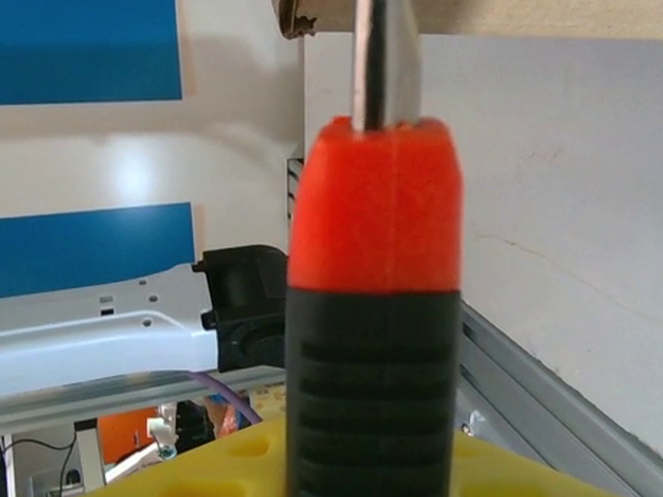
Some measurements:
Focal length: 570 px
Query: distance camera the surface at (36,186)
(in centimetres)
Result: approx. 63.4 cm
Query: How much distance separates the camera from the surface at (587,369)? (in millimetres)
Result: approx. 260 mm
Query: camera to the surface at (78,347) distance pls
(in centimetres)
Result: approx. 35.9 cm
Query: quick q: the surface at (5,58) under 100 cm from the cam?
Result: yes
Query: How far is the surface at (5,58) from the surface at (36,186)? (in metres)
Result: approx. 0.136 m
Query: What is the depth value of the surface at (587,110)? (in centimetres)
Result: approx. 24.3 cm
